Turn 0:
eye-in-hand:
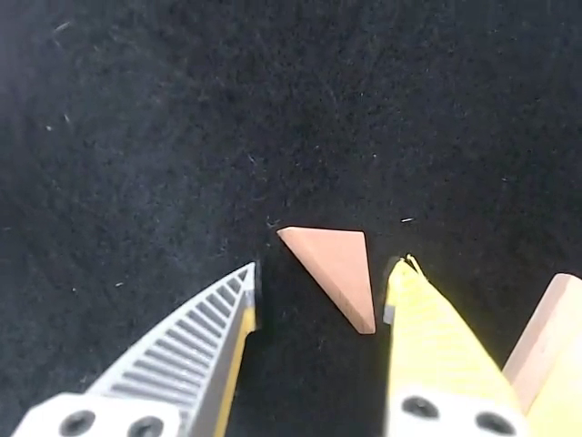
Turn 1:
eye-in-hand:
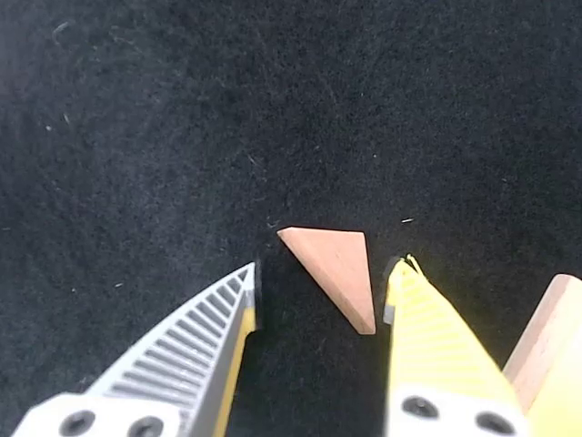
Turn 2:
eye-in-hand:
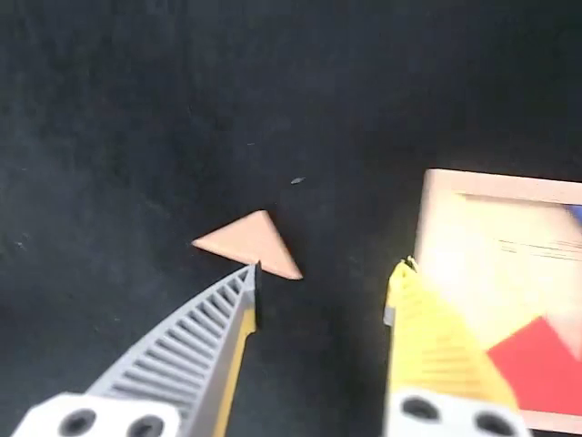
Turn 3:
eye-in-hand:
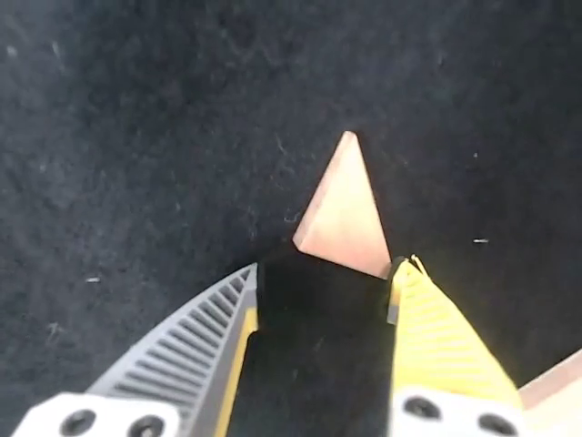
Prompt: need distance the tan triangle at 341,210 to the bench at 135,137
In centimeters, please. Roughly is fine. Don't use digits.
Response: seven centimetres

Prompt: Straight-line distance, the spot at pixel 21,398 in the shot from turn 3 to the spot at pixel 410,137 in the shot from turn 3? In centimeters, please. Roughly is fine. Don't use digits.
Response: seventeen centimetres

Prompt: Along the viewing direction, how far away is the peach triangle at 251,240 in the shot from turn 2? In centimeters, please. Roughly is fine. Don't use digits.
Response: twenty-one centimetres

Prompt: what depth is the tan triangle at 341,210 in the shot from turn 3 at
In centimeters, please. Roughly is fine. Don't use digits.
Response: thirteen centimetres

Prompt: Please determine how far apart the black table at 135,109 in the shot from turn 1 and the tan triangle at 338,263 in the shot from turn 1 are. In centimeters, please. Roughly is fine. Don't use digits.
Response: ten centimetres

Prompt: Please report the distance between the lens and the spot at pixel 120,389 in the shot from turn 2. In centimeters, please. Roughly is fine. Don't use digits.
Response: eight centimetres

